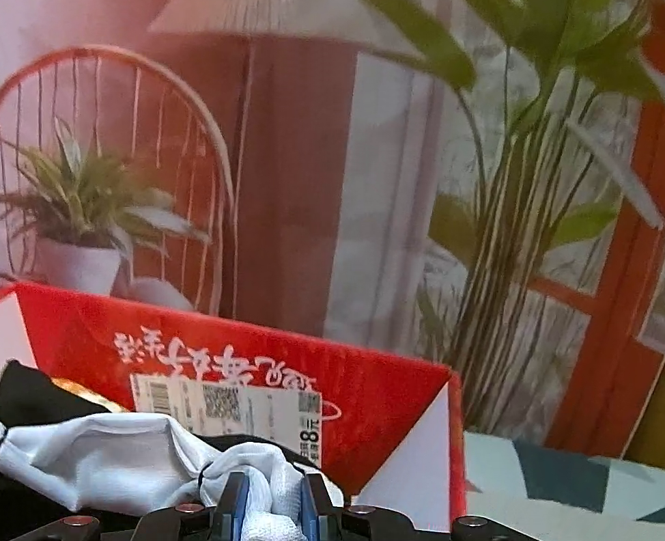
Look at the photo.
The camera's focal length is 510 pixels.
distance camera point (273, 495)
Tell me briefly.
Answer: Looks like 12.3 centimetres.
Distance of point (280, 432) from the lens? Tell me briefly.
Answer: Estimated at 31.4 centimetres.
Which is nearer in depth, point (364, 14) or point (266, 409)? Answer in a sentence.
Answer: Point (266, 409) sits closer.
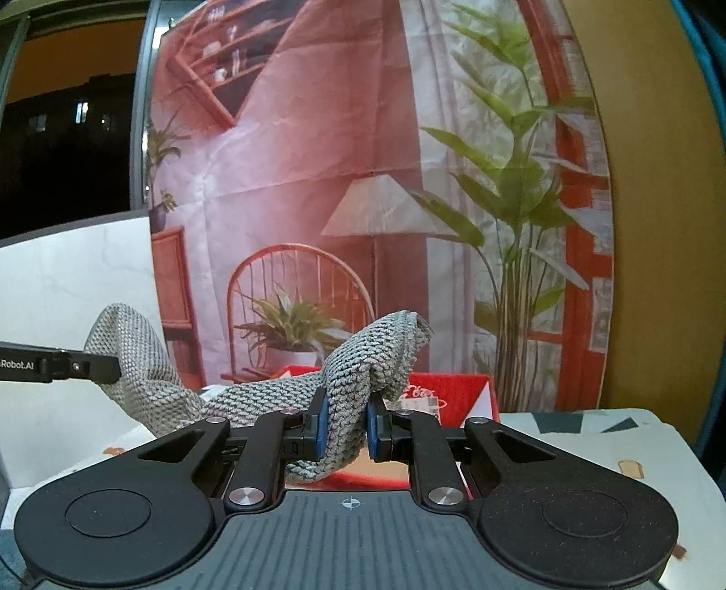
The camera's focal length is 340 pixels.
distance camera point (143, 176)
Tell me briefly.
Answer: Looks like 120.3 centimetres.
Distance of point (496, 52) from the lens? Tell me briefly.
Answer: Estimated at 50.2 centimetres.
Which is nearer in depth, point (104, 485) or point (135, 125)? Answer in a sentence.
Answer: Point (104, 485) sits closer.
